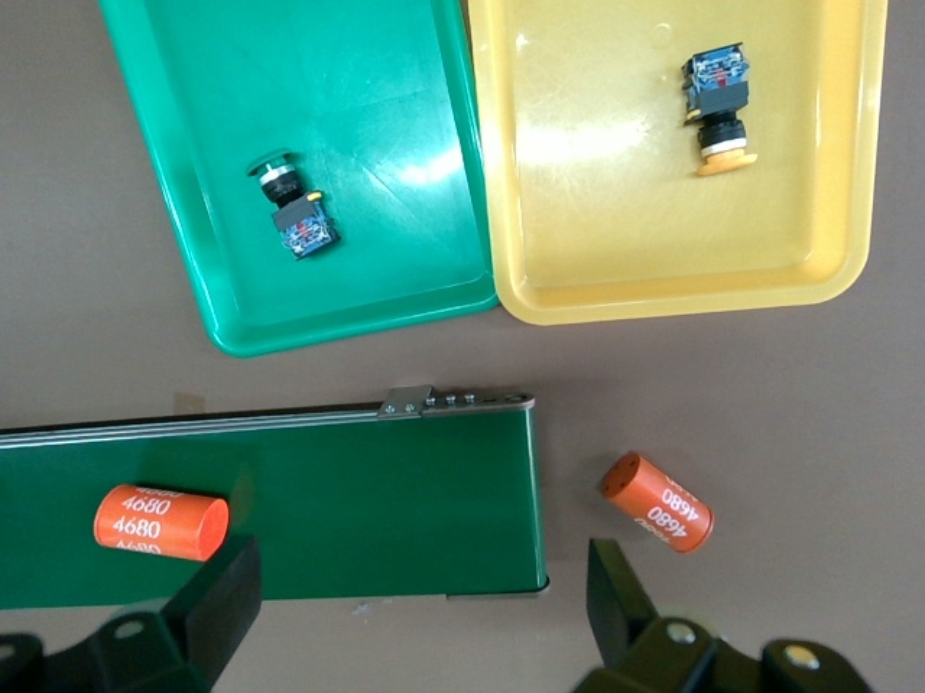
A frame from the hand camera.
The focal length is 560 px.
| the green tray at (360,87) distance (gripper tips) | 37 centimetres |
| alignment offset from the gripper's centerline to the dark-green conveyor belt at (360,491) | left by 7 centimetres / down by 8 centimetres |
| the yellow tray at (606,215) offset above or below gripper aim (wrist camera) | up by 13 centimetres |
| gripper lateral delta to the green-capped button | left by 12 centimetres |
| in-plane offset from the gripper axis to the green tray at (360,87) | left by 7 centimetres / up by 23 centimetres |
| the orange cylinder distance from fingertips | 34 centimetres |
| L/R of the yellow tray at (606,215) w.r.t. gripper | right |
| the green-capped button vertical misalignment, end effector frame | up by 14 centimetres |
